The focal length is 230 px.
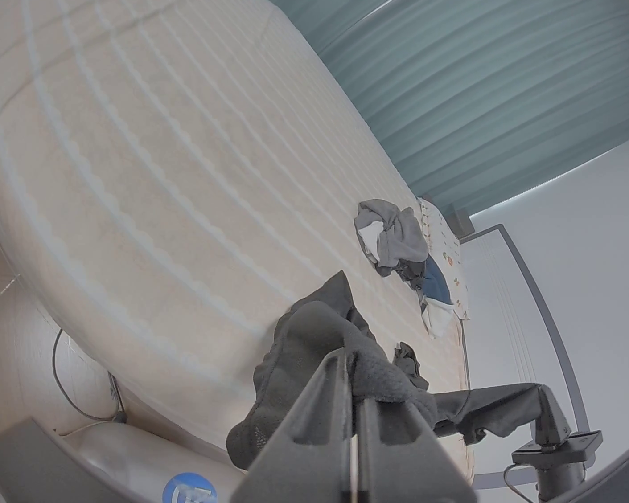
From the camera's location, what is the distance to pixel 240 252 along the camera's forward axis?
1.064 ft

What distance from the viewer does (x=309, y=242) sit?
0.44m

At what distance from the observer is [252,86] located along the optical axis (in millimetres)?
483

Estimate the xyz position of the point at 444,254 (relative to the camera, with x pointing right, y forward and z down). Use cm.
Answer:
(60.1, 96.6, 2.1)

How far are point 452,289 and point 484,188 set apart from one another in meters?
1.06

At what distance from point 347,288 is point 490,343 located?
884mm

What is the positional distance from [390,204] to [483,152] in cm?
129.4

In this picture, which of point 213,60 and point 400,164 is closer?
point 213,60

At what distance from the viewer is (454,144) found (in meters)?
1.35

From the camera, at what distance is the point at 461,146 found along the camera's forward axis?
1.34m

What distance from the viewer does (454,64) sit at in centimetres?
102.4

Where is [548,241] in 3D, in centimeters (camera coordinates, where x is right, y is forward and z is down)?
(132.8, 90.6, -3.6)

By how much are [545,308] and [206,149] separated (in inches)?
52.46

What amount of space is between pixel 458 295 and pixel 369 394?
1.16 metres

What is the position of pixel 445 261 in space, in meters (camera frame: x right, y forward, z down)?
(0.596, 0.950, 0.054)

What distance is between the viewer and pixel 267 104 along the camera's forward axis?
1.633ft

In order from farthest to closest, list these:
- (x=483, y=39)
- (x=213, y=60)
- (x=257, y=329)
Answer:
(x=483, y=39), (x=213, y=60), (x=257, y=329)

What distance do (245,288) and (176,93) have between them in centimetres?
34.1

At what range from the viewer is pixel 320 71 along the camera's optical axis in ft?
3.18

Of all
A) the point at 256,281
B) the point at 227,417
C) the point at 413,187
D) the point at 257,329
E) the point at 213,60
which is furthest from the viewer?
the point at 413,187

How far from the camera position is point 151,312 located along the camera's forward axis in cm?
21.5

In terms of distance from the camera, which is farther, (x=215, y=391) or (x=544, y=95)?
(x=544, y=95)

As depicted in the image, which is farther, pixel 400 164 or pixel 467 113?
pixel 400 164
